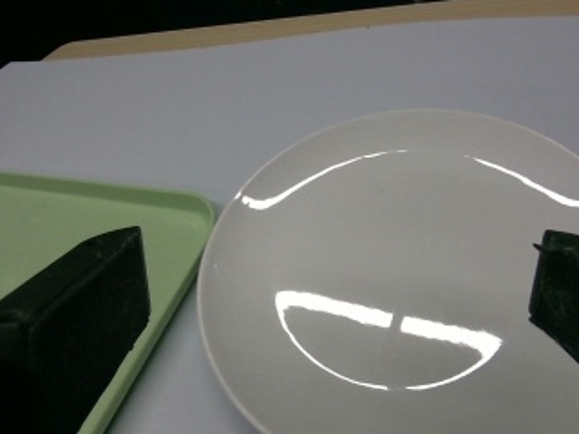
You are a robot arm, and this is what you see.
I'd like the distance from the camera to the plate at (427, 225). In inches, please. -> 8.2 in
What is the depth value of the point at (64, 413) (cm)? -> 6.2 cm
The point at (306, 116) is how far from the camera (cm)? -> 30.8 cm
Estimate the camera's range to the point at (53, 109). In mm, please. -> 467 mm
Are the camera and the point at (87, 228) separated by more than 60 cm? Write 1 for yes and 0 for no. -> 0
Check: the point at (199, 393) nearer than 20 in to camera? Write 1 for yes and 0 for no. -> 1
